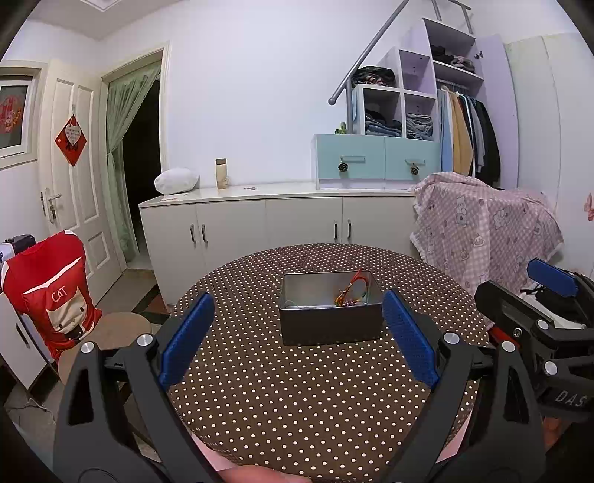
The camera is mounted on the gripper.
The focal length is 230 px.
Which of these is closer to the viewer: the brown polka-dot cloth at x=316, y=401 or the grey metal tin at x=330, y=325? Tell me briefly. It looks like the brown polka-dot cloth is nearer.
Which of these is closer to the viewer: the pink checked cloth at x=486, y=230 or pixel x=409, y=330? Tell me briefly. It looks like pixel x=409, y=330 is nearer.
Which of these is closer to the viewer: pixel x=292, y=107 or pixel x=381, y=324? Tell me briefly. It looks like pixel x=381, y=324 is nearer.
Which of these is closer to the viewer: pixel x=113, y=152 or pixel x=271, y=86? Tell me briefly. It looks like pixel x=271, y=86 is nearer.
